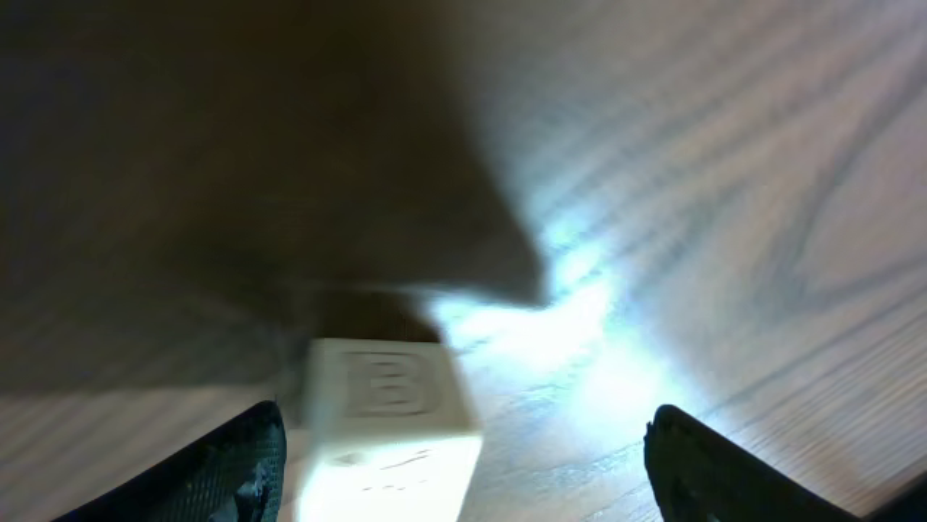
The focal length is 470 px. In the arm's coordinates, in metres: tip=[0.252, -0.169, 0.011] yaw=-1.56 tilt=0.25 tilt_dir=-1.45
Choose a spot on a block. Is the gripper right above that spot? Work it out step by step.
Block: pixel (394, 428)
Going straight down, the gripper lands at: (461, 428)
Offset right in the image ≈ -0.014 m
Offset up in the image ≈ 0.008 m
Image right, in the arm's axes = (cos(yaw), sin(yaw)) = (cos(-1.56), sin(-1.56)) = (0.011, -1.000)
Image up, in the arm's axes = (-sin(yaw), cos(yaw)) = (1.000, 0.011)
Move = offset right × image right + offset up × image up = -0.014 × (0.011, -1.000) + 0.008 × (1.000, 0.011) = (0.008, 0.014) m
New position = tip + move = (0.252, -0.169) + (0.008, 0.014) = (0.260, -0.155) m
Distance to move = √(0.008² + 0.014²) = 0.016 m
Lined up (within 0.02 m)? 0.016 < 0.02, so yes
